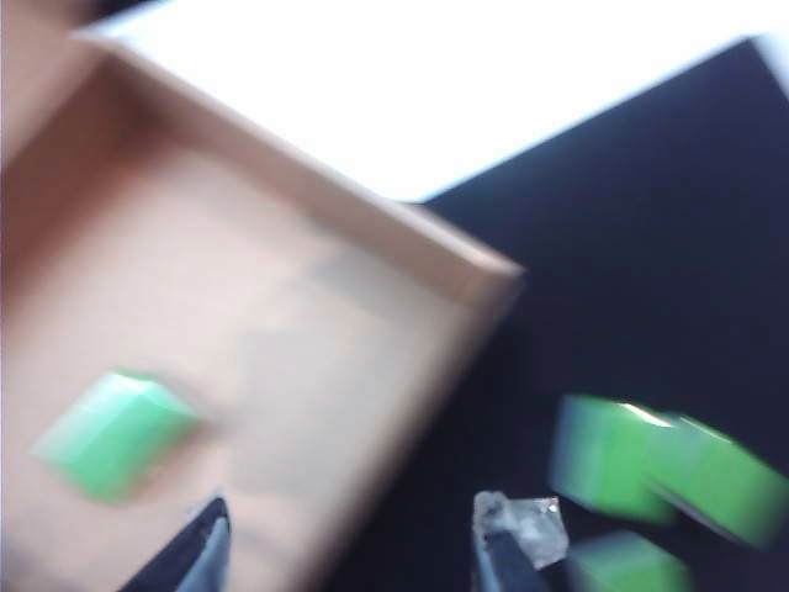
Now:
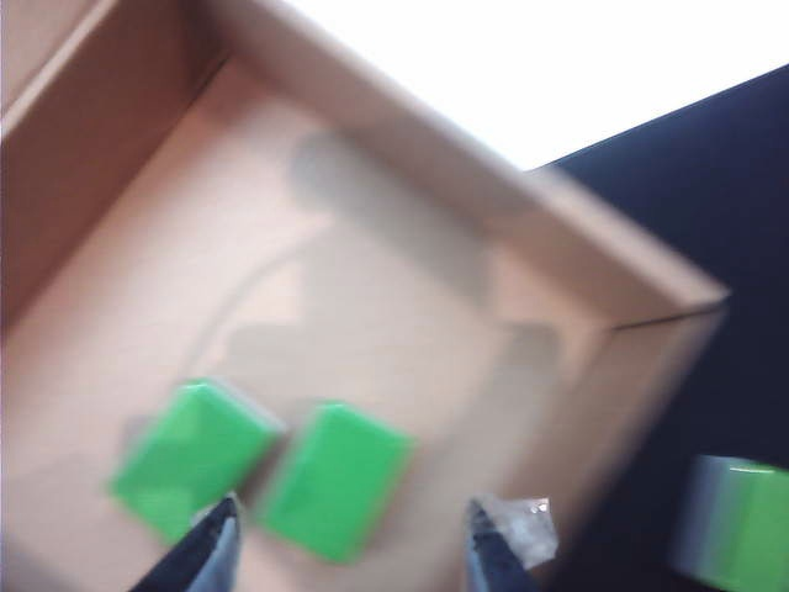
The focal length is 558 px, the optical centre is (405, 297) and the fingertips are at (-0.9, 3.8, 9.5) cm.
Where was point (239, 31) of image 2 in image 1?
[159, 108]
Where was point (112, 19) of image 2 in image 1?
[63, 104]
